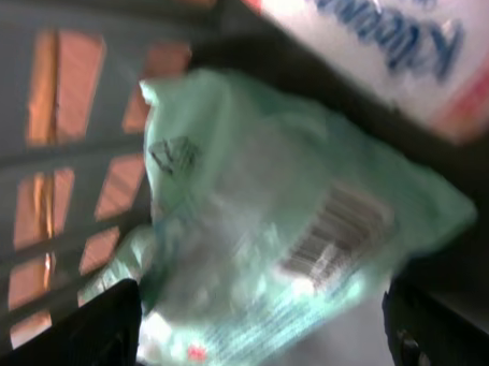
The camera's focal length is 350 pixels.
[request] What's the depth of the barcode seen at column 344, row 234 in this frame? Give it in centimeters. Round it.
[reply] 8 cm
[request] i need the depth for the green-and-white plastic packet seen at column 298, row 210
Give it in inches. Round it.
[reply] 3 in
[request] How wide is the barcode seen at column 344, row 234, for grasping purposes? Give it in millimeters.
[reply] 13 mm
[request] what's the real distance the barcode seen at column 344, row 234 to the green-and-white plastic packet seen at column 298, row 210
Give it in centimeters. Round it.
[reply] 1 cm
